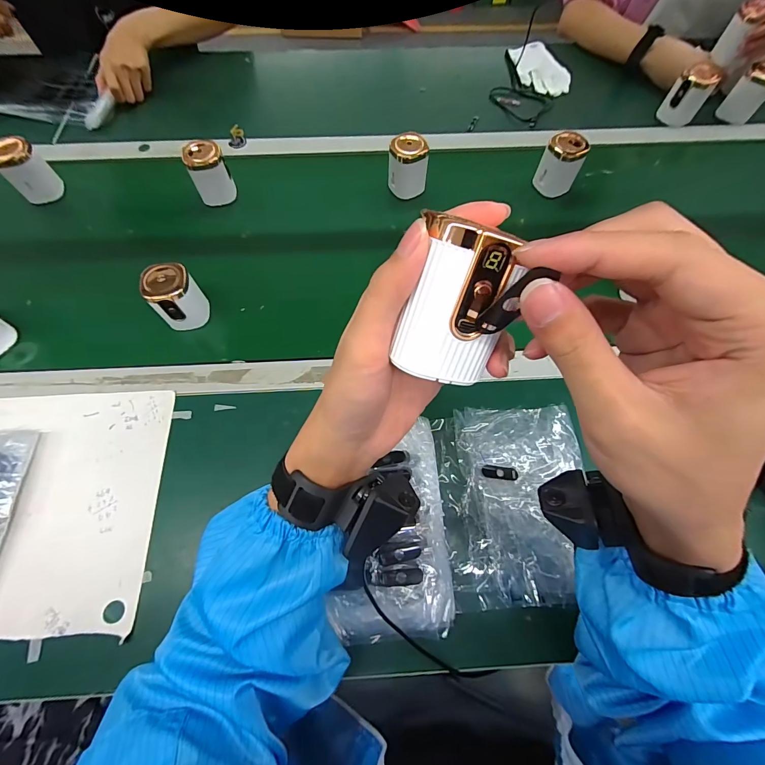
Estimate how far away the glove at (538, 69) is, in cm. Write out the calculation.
Opposite edges: (516, 48), (561, 95)
Real span ≈ 13.3 cm
Span in the image = √((561 − 516)² + (95 − 48)²) = 65 px
Focal length ≈ 370 px
Distance = focal length × real span ÷ span in the image = 370 × 13.3 ÷ 65 = 75.7 cm
